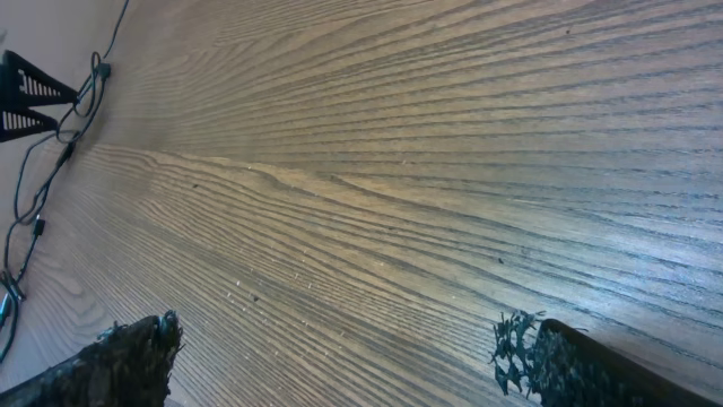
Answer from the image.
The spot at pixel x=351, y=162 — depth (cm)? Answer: approx. 22.2 cm
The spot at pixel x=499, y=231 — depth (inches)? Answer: approx. 6.3 in
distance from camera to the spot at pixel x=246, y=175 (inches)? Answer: approx. 11.1 in
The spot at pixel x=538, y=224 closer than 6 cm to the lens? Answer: no
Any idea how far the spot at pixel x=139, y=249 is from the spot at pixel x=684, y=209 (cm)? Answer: approx. 38.8 cm
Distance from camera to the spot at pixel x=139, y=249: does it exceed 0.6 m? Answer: no
